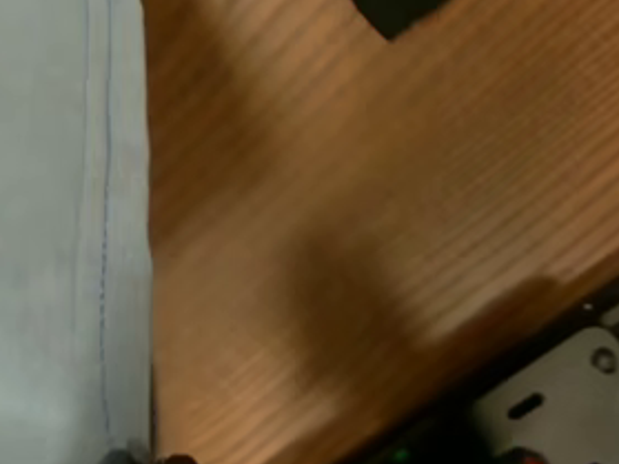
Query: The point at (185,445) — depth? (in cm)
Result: About 35.3 cm.
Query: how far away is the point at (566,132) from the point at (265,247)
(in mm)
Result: Approximately 135 mm.
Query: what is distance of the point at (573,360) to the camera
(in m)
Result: 0.335 m, roughly.
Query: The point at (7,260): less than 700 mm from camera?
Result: yep
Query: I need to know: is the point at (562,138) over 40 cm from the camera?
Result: nope
